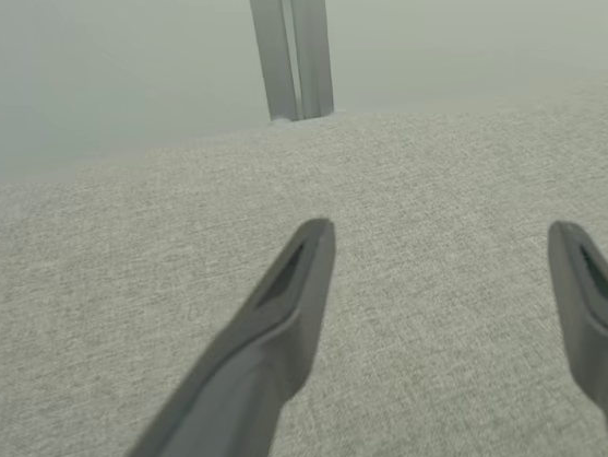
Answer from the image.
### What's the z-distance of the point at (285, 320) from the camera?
The point at (285, 320) sits about 3.3in away.

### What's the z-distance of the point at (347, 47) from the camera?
The point at (347, 47) sits about 24.4in away.

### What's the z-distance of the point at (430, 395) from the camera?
The point at (430, 395) sits about 6.1in away.

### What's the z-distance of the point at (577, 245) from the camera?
The point at (577, 245) sits about 3.5in away.

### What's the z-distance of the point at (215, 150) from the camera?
The point at (215, 150) sits about 12.6in away.

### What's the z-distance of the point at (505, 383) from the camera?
The point at (505, 383) sits about 6.0in away.

